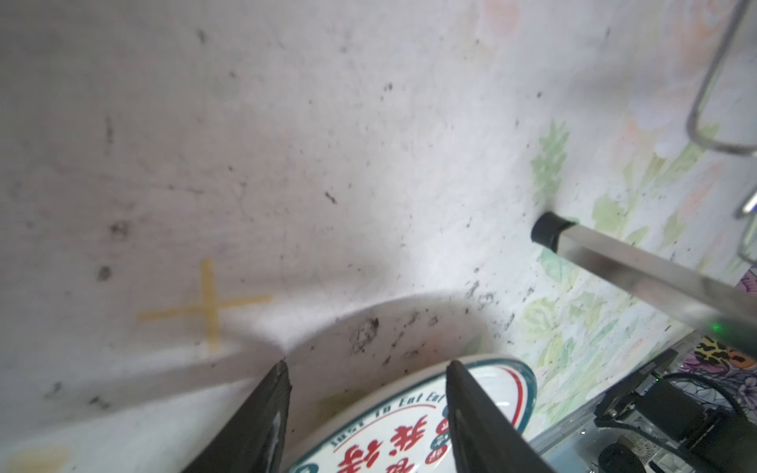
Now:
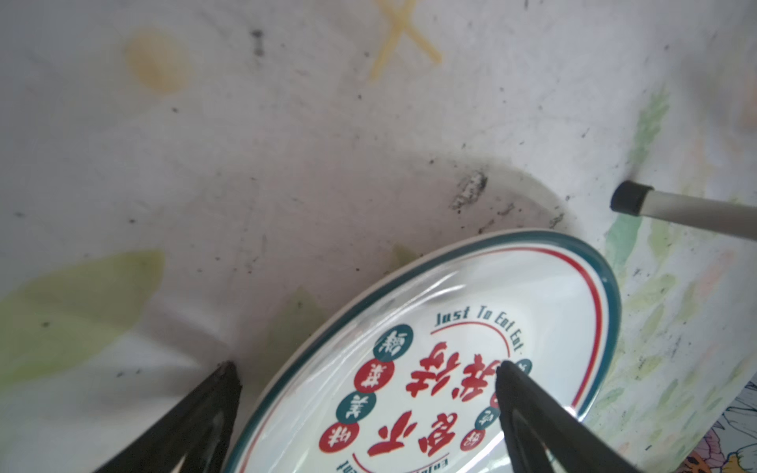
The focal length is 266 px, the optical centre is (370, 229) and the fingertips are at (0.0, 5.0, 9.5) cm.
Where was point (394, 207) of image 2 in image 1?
[298, 387]
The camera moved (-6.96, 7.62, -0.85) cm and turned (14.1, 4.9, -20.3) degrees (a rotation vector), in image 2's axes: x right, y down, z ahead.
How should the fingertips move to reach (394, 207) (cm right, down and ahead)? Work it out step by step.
Same point in image 1: (298, 387)
Lens distortion: small
Without the rotation = (298, 387) rotated by (-14.1, -4.9, 20.3) degrees = (180, 449)
Parallax in y = 449 - 207 = 242 px
Pixels from centre = 449 - 229 = 220 px
Depth = (focal length * move down - pixels from centre * move ahead) / parallax = (266 * 7.62 - 220 * (-0.85)) / 242 = (2026.92 - (-187)) / 242 = 2213.92 / 242 = 9.1 cm
Right of the camera = (x - centre x) * depth / focal length = (394 - 370) * 9.1 / 266 = 0.8 cm
Down from the camera = (y - centre y) * depth / focal length = (207 - 229) * 9.1 / 266 = -0.8 cm
Offset = (right, down, depth) - fingertips = (0.8, -0.8, 9.1) - (0.0, 5.0, 9.5) = (0.8, -5.8, -0.4) cm
Between the fingers? no
